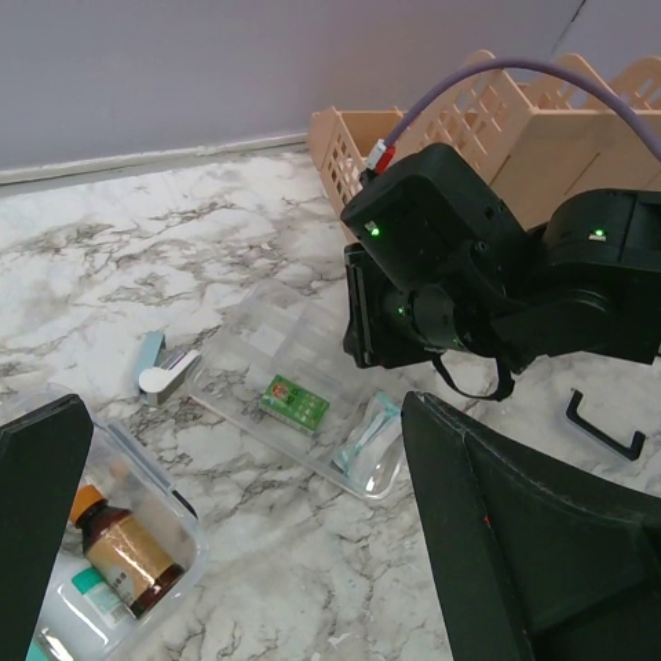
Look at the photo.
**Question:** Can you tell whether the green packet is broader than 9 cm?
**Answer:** No

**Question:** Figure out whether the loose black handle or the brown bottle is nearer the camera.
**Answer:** The brown bottle

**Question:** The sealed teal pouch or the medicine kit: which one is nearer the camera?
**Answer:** The medicine kit

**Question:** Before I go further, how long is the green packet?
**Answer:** 5.5 cm

